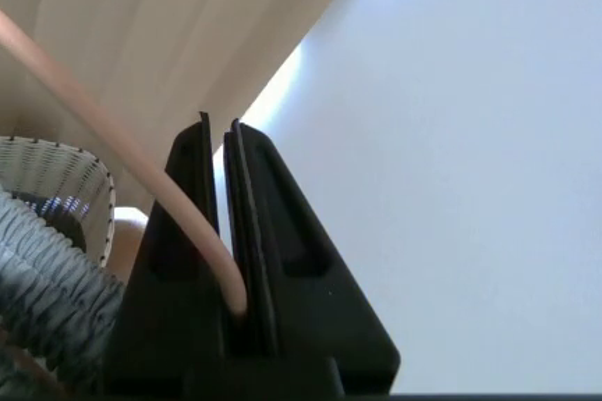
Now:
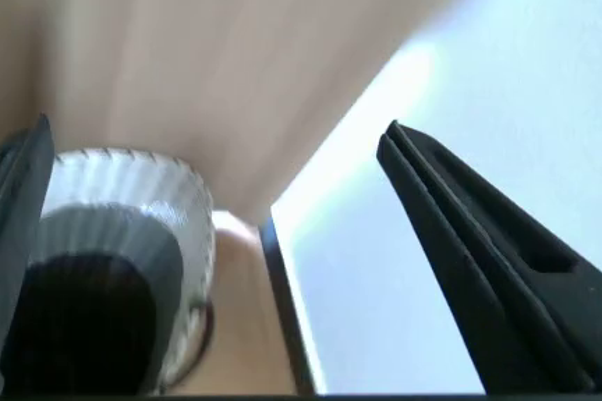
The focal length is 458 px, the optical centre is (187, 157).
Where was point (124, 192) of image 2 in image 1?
[25, 183]
